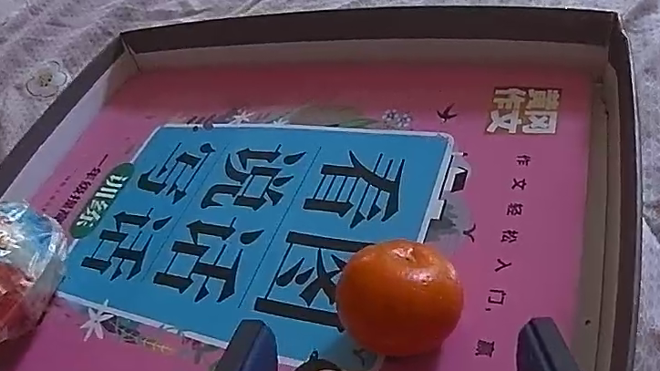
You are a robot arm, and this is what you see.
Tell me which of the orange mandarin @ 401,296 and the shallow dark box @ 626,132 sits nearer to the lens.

the orange mandarin

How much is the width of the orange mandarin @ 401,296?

1.5 inches

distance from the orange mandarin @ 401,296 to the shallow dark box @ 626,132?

4.0 inches

